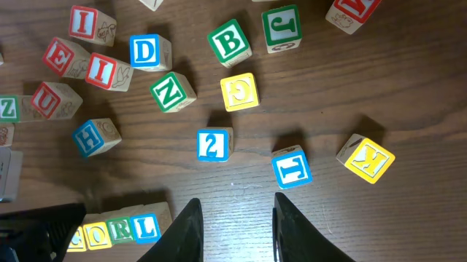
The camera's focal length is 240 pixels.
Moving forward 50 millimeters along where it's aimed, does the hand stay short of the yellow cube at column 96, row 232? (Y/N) Y
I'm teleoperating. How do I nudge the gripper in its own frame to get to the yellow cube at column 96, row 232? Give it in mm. left: 145 / down: 134 / forward: 110
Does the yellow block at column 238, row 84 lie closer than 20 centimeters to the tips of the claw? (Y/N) Y
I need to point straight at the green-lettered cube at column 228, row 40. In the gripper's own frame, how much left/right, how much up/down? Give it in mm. left: 4 / up: 56
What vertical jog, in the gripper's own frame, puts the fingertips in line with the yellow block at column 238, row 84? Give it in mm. up: 20
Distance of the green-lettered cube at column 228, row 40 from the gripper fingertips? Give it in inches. 6.4
